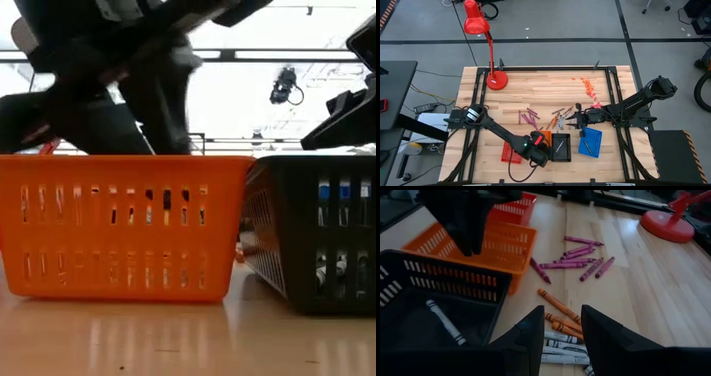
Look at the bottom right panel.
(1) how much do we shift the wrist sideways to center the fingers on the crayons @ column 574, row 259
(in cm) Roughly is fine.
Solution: right by 4
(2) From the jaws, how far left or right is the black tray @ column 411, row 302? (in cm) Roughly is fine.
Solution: left by 18
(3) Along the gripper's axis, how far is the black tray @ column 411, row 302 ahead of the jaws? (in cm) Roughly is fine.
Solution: 9
